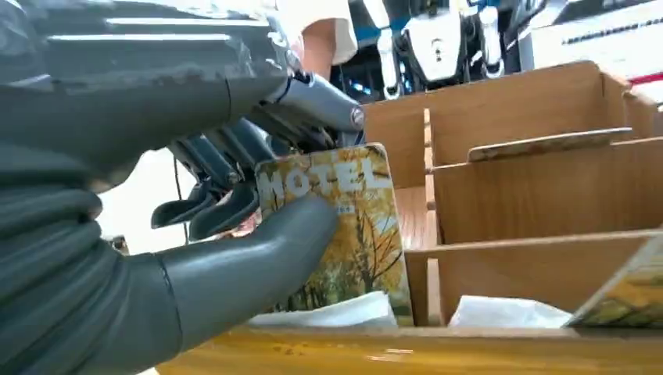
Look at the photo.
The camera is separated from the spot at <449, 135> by 23.3 centimeters.
